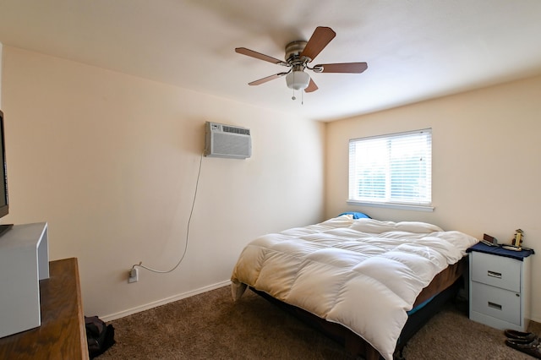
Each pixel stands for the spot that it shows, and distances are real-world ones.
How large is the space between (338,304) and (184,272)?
6.12ft

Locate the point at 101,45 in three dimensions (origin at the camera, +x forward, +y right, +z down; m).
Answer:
(1.93, -1.30, -1.03)

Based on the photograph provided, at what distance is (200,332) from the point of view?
2.14 meters

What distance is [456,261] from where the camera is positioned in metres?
2.28

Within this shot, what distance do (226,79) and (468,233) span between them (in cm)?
317

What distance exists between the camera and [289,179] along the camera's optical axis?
3.89 meters

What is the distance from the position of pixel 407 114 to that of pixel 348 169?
3.77 ft

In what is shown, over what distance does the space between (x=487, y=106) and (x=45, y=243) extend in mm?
3942

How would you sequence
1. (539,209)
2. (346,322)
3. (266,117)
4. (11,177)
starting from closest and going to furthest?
(346,322), (11,177), (539,209), (266,117)

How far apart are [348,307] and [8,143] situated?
8.95ft

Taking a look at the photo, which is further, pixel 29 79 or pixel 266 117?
pixel 266 117

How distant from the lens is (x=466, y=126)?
9.56 feet

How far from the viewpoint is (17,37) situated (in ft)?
5.96

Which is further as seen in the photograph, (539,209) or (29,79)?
(539,209)

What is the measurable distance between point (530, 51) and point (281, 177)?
277 centimetres

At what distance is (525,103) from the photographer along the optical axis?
252 cm

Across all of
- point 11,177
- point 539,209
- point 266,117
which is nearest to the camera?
point 11,177

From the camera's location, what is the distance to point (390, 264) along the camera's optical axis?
1801 mm

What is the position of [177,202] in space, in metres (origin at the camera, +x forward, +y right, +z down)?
(2.77, -1.02, 0.25)

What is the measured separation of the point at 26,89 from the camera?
200 cm

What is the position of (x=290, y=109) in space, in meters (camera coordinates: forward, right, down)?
(3.63, 0.29, -1.01)

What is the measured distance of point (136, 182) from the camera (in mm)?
2504

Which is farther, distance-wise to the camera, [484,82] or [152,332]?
[484,82]
